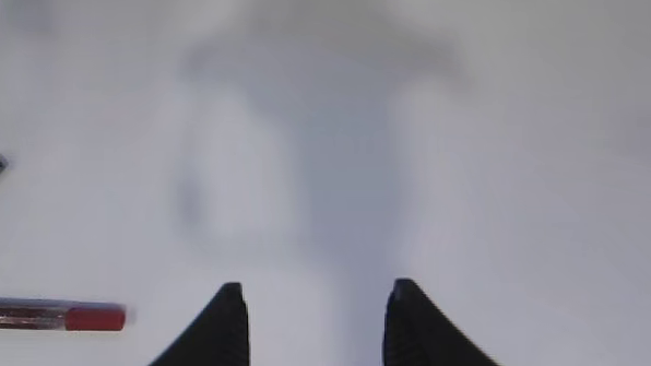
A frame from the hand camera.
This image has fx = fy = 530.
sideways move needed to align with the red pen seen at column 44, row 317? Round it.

left by 16 centimeters

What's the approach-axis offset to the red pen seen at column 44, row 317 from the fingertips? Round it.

17 centimeters

